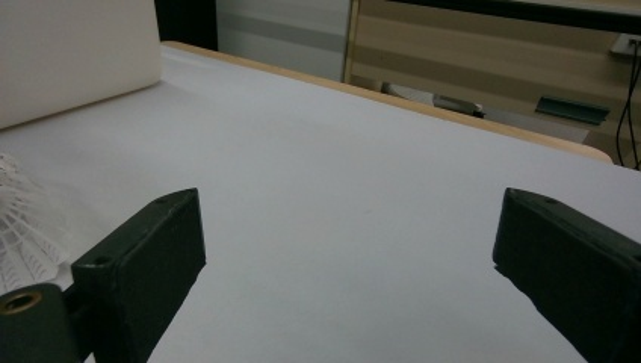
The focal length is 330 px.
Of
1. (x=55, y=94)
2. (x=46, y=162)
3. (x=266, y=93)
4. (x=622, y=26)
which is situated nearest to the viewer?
(x=46, y=162)

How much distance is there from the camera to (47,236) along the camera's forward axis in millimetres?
199

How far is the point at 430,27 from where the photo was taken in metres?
1.30

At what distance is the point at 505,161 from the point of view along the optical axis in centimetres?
32.7

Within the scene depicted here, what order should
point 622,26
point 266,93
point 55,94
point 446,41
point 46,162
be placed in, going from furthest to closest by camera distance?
point 446,41, point 622,26, point 266,93, point 55,94, point 46,162

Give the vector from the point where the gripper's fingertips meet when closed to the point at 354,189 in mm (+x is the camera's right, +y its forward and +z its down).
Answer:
(19, 155, 1)

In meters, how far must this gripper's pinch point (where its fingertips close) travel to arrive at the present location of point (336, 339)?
0.09

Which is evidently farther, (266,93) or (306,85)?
(306,85)

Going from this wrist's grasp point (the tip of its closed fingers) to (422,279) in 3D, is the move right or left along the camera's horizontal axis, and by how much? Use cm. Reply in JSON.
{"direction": "right", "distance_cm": 5.3}

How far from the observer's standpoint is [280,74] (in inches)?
20.17

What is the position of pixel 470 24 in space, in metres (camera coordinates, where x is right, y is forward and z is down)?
(0.567, 1.226, -0.586)

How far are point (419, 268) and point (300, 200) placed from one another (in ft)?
0.32

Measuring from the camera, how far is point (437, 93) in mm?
1407

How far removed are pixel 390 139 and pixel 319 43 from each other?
1.32 m

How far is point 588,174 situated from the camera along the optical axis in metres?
0.32

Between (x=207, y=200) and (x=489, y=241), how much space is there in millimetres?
203

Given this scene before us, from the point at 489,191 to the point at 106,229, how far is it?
292 mm

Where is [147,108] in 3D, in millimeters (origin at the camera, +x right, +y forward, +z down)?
(-193, 367, -82)

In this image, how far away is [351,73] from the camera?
5.124 ft

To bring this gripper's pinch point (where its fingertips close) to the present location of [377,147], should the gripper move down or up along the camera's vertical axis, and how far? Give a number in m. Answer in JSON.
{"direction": "up", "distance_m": 0.040}

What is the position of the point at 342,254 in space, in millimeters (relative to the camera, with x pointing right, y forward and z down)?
(14, 207, 47)

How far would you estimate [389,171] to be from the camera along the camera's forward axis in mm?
295

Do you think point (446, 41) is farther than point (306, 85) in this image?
Yes

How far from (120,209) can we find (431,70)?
138.5cm

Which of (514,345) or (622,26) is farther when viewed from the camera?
(622,26)

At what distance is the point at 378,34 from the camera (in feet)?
4.62

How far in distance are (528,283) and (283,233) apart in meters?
0.16
